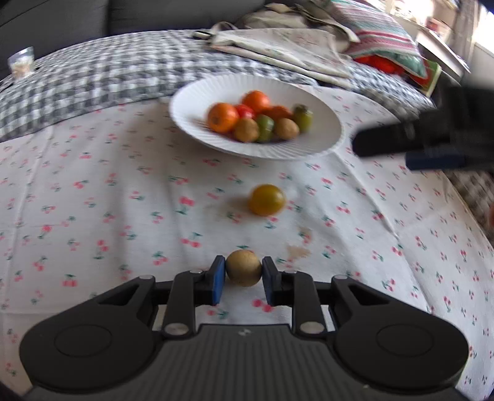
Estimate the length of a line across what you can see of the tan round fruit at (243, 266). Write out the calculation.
True size ≈ 2.3 cm
Endpoints: (243, 249), (243, 286)
Apparent size = 286 - 249 = 37 px
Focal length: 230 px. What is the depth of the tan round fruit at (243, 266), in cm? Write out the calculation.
Depth = focal length * true size / apparent size = 230 * 2.3 / 37 = 14.3 cm
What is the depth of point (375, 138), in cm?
9.9
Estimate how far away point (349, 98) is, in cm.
38.4
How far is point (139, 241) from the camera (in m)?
0.175
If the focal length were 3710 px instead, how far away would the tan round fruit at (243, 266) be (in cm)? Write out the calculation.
Depth = focal length * true size / apparent size = 3710 * 2.3 / 37 = 230.6 cm
